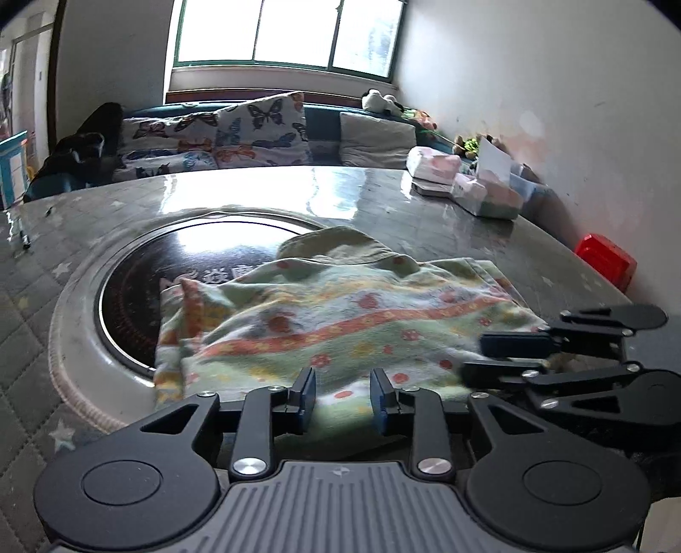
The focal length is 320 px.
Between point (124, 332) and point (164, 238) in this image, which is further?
point (164, 238)

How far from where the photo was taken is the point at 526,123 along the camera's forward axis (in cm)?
154.9

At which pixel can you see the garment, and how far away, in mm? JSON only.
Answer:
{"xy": [341, 315], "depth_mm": 211}

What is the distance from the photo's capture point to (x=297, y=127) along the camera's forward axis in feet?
5.61

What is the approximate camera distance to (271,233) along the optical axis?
13.38 inches

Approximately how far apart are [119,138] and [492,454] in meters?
2.00

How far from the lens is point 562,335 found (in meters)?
0.17

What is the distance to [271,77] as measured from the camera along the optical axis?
208.8cm

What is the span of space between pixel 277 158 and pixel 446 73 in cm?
162.6

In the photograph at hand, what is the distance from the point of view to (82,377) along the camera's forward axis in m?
0.15

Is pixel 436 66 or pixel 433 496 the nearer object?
pixel 433 496

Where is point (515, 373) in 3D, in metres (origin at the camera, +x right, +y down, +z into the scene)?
(0.101, 0.043, 0.163)

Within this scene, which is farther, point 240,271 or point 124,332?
point 240,271

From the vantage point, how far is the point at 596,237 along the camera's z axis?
1133 mm

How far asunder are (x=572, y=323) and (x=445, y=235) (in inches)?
10.21

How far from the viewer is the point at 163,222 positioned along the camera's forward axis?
32.9cm

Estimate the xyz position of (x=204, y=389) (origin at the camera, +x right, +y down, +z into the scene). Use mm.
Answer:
(-74, 47, 151)

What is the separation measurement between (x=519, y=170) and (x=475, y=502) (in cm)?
193.6
